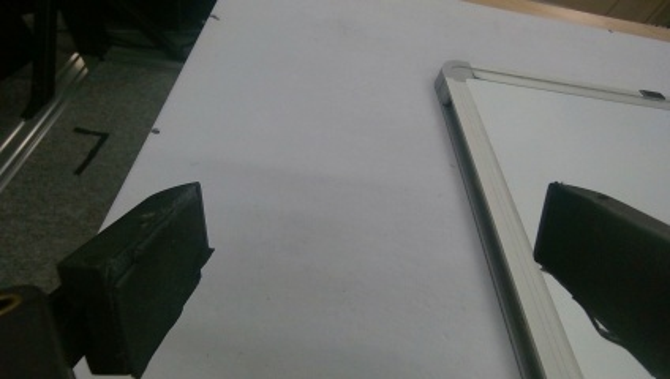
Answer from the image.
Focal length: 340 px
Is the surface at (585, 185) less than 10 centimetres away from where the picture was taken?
no
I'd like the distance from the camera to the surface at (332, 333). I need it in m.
Around 0.13 metres.
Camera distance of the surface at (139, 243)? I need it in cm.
Approximately 6 centimetres.
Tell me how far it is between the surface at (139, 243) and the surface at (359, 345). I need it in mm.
~98 millimetres
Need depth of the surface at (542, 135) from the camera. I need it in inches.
Roughly 9 inches.
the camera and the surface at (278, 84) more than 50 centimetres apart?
no
